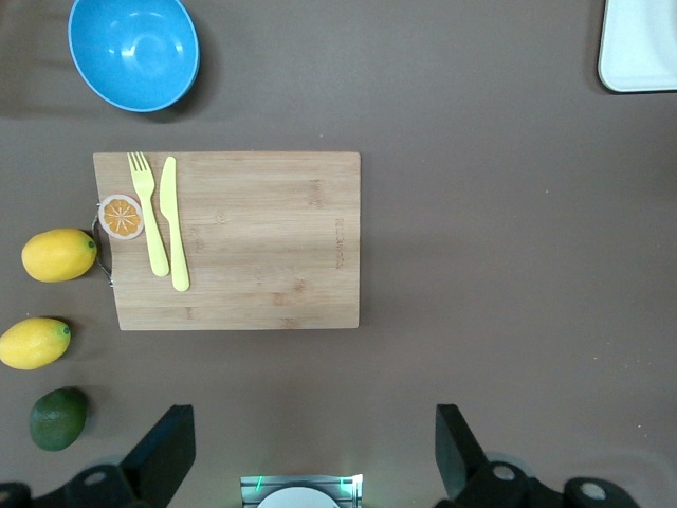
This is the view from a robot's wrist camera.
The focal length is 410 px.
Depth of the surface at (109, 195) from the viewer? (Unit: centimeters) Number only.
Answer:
51.1
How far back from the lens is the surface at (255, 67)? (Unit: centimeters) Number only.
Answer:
49.3
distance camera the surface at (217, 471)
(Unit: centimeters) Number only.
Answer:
63.9
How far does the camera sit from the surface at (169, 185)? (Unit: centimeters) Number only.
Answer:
50.9
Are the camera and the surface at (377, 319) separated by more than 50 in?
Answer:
nope
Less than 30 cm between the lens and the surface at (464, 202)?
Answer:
nope
